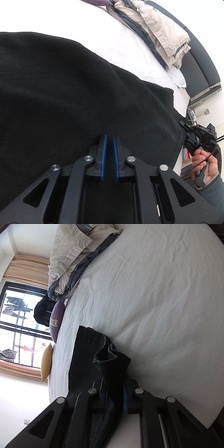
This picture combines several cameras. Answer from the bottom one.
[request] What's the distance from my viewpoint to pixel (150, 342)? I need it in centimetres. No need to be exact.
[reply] 11
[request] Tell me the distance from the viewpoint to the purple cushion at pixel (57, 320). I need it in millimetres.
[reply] 896
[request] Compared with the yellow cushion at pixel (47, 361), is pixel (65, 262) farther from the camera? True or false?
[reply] false
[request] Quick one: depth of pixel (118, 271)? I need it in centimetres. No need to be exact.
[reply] 22
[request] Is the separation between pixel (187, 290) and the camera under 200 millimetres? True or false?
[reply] true
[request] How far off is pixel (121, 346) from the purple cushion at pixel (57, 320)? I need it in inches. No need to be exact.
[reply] 36
